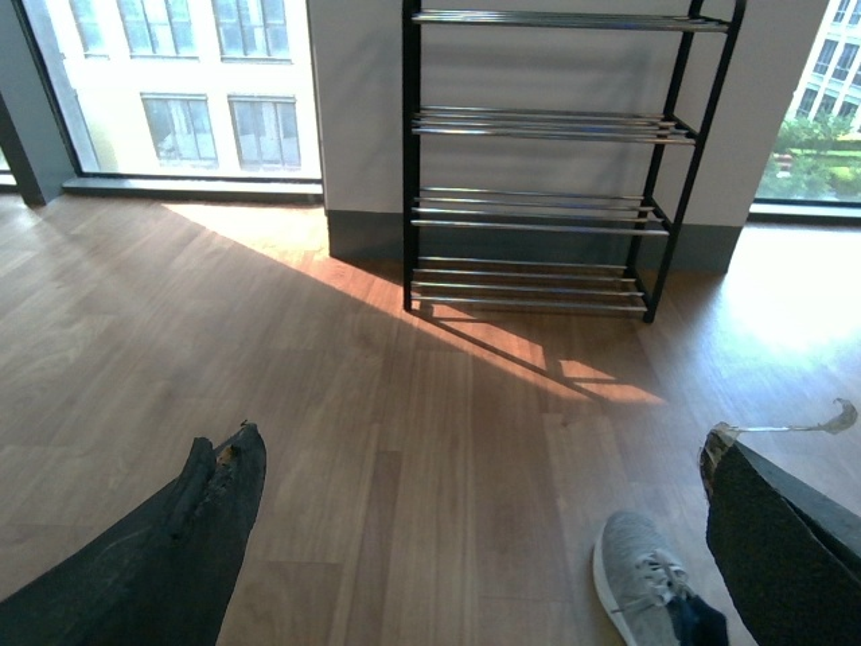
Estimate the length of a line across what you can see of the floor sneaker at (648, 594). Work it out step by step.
Actual span ≈ 8.8 cm
Edge pixels: (614, 621), (684, 568)
Span in the image = √((684 - 614)² + (621 - 568)²) = 88 px
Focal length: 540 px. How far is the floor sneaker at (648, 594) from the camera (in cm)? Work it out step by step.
Distance = focal length · actual span / span in the image = 540 · 8.8 / 88 = 54.0 cm
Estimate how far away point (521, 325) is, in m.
1.03
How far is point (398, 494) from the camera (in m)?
0.70
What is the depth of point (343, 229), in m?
1.25
